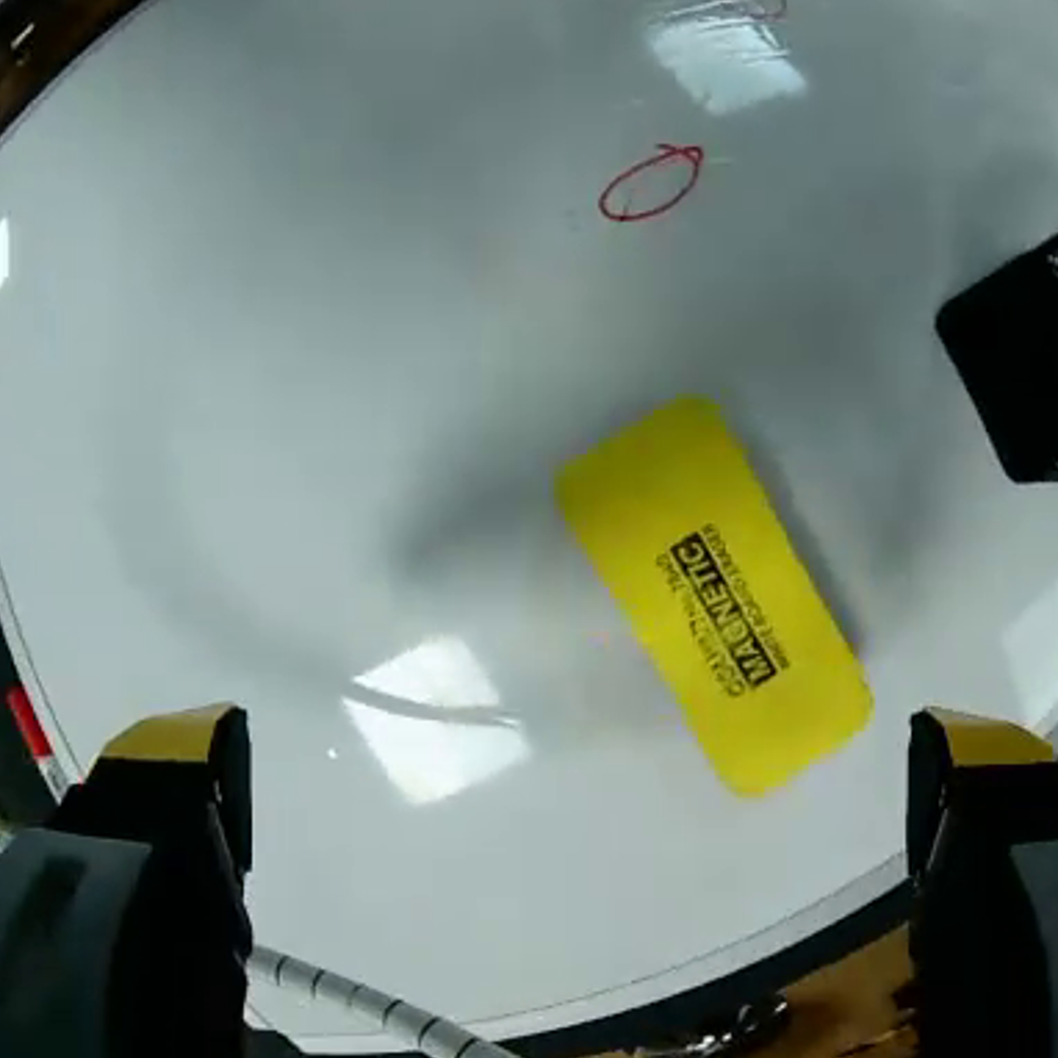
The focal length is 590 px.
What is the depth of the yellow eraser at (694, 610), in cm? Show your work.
Physical size ≈ 4.7 cm
Edges: (641, 642), (794, 552)
Size in pixels = sqrt((794 - 641)^2 + (642 - 552)^2) = 178 px
Distance from the camera = focal length * physical size / size in pixels = 590 * 4.7 / 178 = 15.6 cm
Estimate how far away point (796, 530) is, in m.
0.173
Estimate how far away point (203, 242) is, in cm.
18.3
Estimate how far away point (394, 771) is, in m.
0.170
